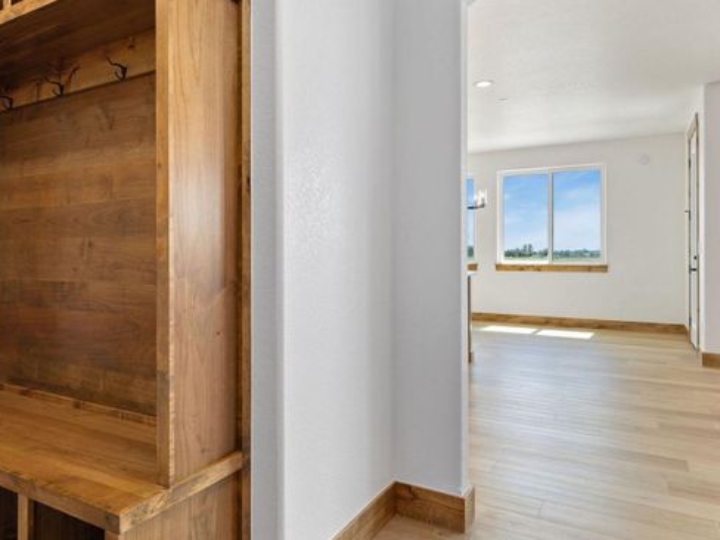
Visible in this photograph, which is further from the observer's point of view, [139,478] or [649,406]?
[649,406]

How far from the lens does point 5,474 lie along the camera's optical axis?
137 cm

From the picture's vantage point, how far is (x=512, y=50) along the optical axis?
436 cm

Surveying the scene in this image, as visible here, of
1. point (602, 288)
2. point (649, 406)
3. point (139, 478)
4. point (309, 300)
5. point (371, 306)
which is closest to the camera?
point (139, 478)

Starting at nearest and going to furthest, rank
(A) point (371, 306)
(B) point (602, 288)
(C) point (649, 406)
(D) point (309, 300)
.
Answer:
(D) point (309, 300)
(A) point (371, 306)
(C) point (649, 406)
(B) point (602, 288)

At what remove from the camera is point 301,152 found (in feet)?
5.36

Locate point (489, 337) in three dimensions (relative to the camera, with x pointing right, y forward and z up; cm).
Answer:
(158, 723, -83)

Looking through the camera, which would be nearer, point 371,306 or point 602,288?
point 371,306

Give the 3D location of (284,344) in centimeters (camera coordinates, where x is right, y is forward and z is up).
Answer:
(-22, 156, -21)

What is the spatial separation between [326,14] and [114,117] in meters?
0.81

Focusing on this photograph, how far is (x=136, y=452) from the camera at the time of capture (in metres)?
1.54

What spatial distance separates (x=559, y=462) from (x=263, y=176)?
2222 millimetres

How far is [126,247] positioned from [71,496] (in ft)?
2.73

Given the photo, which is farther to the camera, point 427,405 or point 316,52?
point 427,405

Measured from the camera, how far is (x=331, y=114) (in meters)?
1.80

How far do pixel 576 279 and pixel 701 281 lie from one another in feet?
8.71

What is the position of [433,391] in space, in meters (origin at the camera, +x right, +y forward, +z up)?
(0.27, 2.23, -0.48)

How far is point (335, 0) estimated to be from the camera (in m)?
1.82

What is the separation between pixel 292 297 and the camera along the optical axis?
5.26 feet

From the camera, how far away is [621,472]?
9.21 ft

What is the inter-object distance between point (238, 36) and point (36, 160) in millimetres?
1038

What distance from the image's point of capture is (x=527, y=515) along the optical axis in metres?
2.34

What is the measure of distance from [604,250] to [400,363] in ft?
22.3
